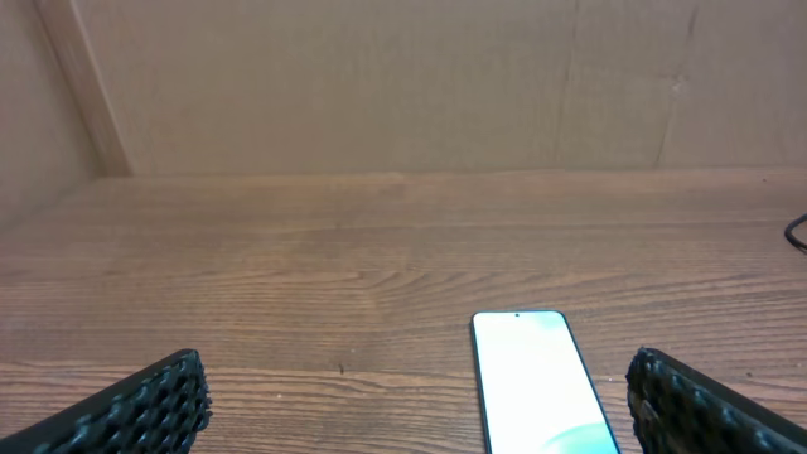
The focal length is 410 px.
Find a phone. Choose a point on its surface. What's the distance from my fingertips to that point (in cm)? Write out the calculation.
Where the fingertips would meet: pixel (400, 372), depth ≈ 9.5 cm
Phone: pixel (542, 409), depth ≈ 26.2 cm
Forward = object depth − fingertip depth = 26.2 − 9.5 = 16.7 cm
Right of the fingertips ≈ 9.0 cm
Down from the fingertips ≈ 8.3 cm
Total distance = √(forward² + right² + down²) = √(16.7² + 9.0² + 8.3²) = 20.7 cm
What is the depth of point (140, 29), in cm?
56.3
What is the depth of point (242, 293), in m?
0.395
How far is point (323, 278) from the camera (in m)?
0.408
